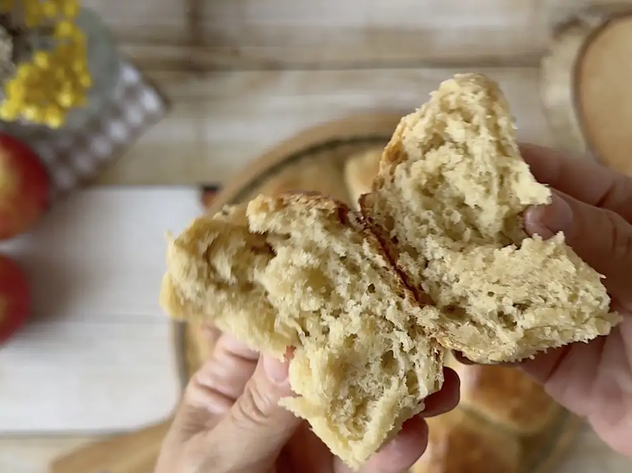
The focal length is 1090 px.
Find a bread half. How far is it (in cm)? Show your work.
Location: (478, 230)
Edge pixels: (418, 109), (540, 348)
Apparent size = √((540 - 418)² + (348 - 109)²) = 268 px
Real size ≈ 8.5 cm
Depth = focal length × real size / apparent size = 1090 × 8.5 / 268 = 34.6 cm
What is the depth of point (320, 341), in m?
0.354
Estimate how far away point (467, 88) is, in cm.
33.9
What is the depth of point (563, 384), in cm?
47.3
